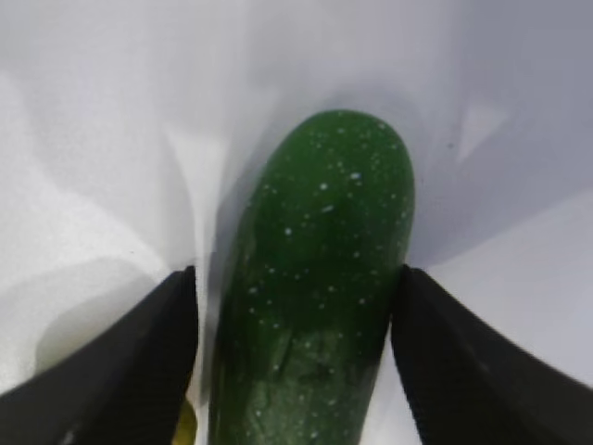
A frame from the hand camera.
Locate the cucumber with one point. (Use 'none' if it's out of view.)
x=315, y=288

